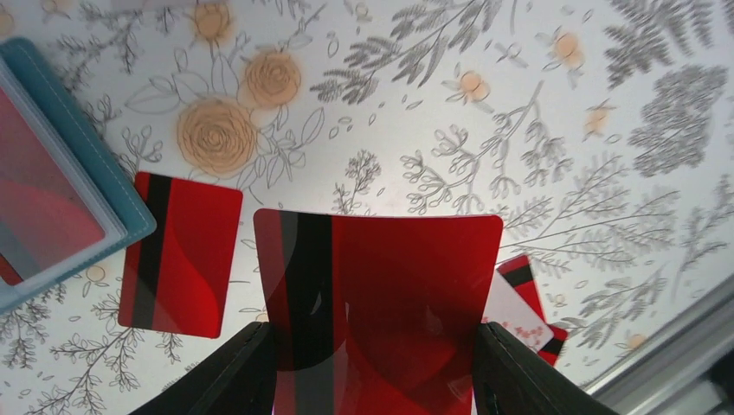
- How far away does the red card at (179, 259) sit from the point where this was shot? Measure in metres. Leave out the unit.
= 0.198
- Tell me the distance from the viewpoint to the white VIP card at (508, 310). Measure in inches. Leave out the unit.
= 8.9
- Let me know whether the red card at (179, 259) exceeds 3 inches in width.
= No
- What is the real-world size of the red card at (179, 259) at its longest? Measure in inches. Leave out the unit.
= 3.3
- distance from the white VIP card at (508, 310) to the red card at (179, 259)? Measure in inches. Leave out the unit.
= 7.5
